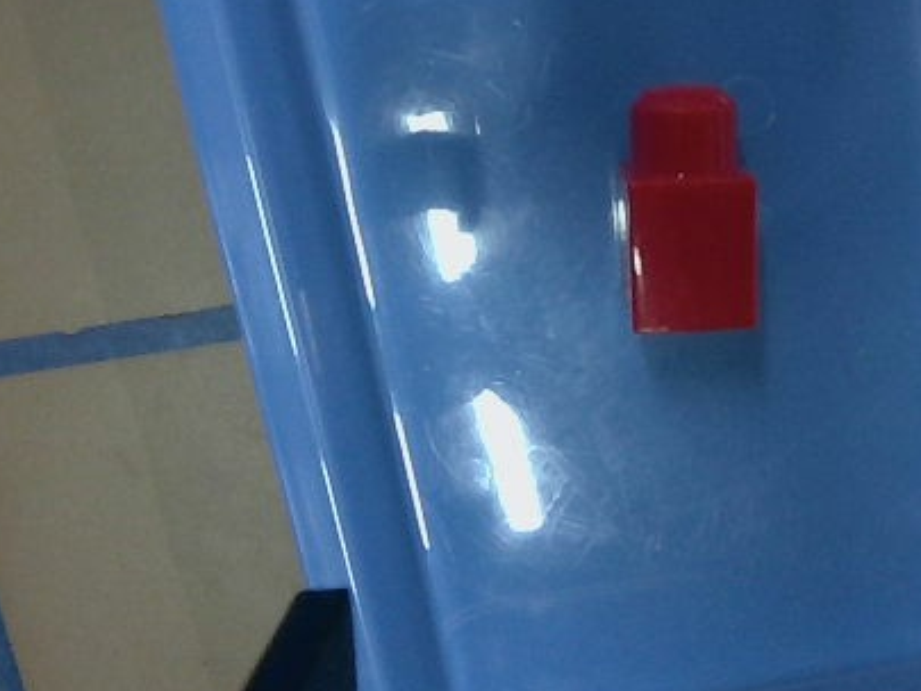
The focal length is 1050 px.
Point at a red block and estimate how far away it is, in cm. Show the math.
Position in the image: (690, 192)
Opposite edges: (688, 86), (695, 329)
Apparent span = √((695 − 688)² + (329 − 86)²) = 243 px
Physical span ≈ 6.1 cm
Depth = focal length × physical span ÷ apparent span = 1050 × 6.1 ÷ 243 = 26.4 cm
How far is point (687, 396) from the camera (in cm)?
29.1
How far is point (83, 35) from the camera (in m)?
0.261
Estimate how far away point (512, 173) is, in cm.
27.5
